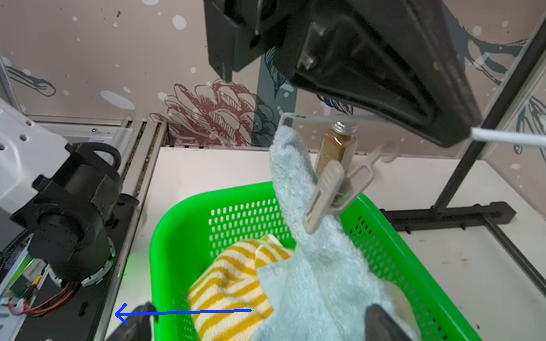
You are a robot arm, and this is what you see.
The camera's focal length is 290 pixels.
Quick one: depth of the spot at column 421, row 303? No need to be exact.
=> 0.31 m
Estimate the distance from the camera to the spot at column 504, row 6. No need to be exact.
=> 0.55 m
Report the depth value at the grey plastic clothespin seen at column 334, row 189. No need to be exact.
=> 0.19 m
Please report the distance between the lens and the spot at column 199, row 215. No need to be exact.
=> 0.34 m
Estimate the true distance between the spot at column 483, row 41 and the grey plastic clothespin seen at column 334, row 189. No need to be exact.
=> 0.60 m
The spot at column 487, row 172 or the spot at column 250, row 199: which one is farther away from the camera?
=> The spot at column 487, row 172
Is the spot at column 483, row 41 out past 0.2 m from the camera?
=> Yes
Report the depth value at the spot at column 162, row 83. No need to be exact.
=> 0.56 m
